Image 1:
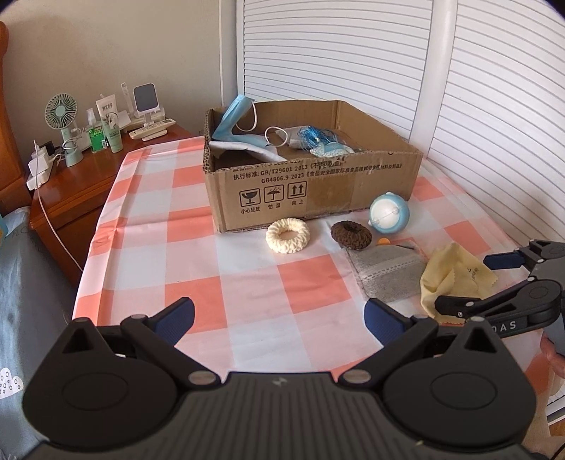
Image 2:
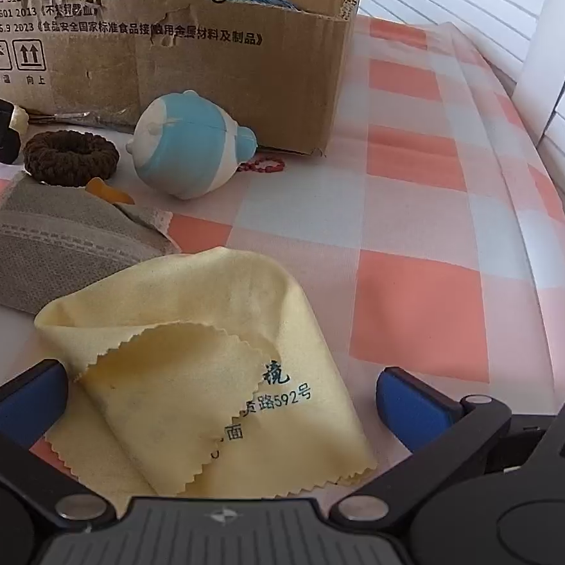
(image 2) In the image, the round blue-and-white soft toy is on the left.
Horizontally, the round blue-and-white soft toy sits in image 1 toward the right.
